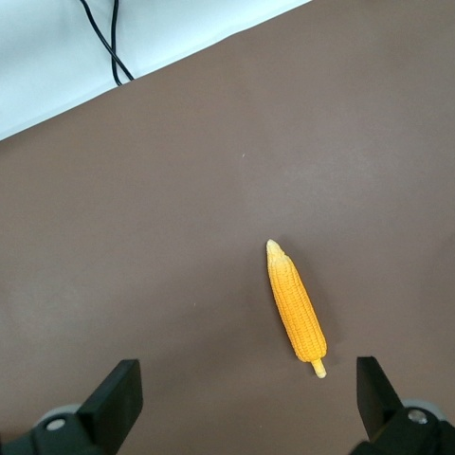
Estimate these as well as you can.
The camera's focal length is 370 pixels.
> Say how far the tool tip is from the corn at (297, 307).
35.2 centimeters
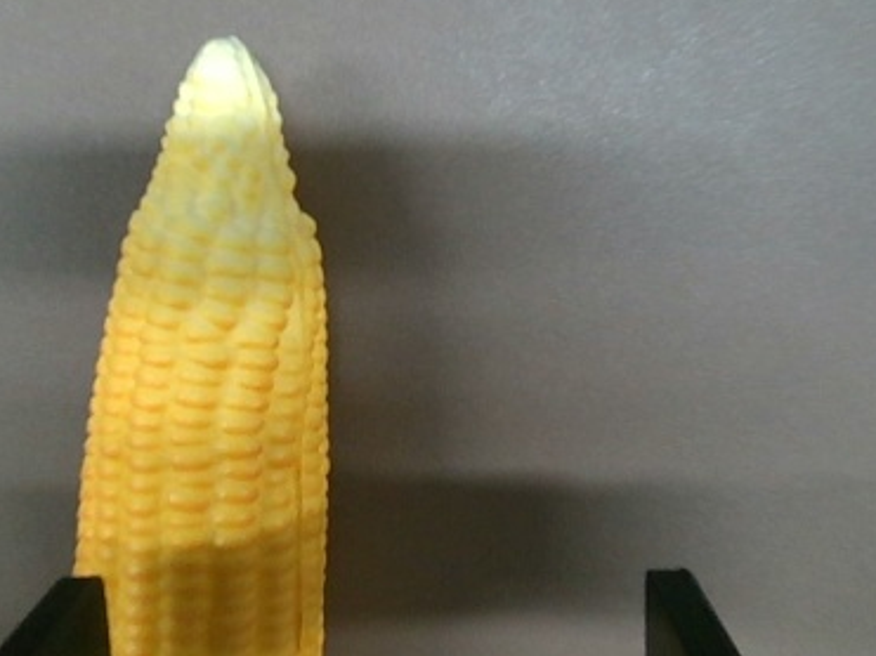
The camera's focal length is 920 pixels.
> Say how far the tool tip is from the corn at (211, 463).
3.7 centimeters
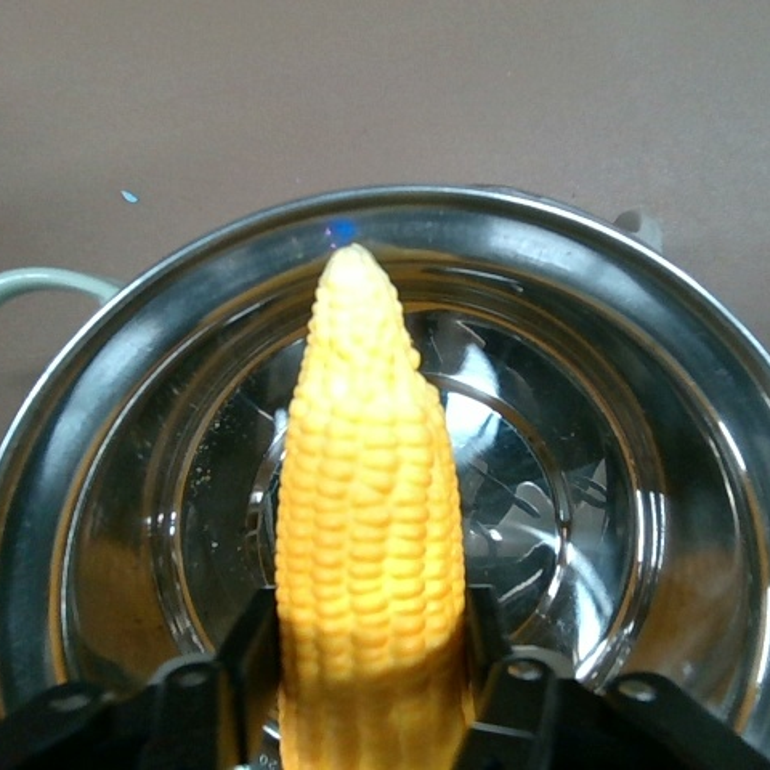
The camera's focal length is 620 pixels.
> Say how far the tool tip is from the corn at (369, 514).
4.4 centimeters
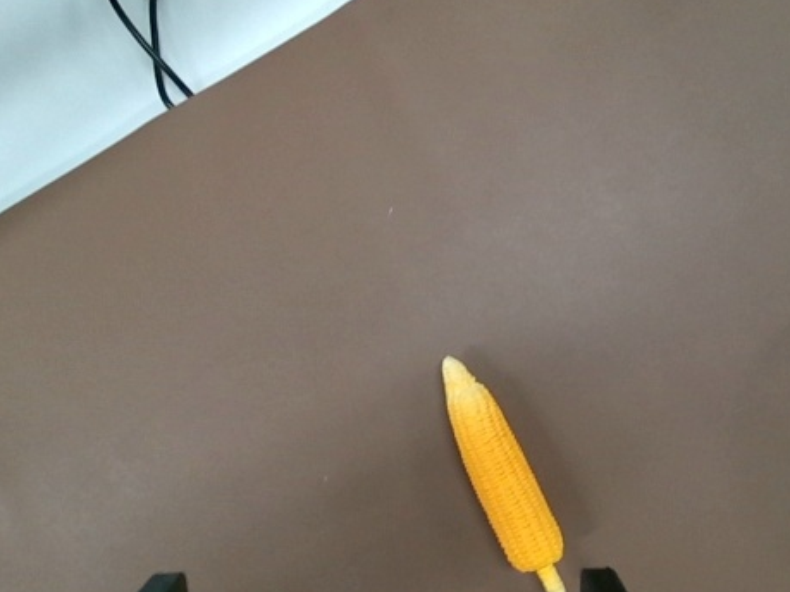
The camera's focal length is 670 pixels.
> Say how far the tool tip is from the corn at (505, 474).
36.0 centimeters
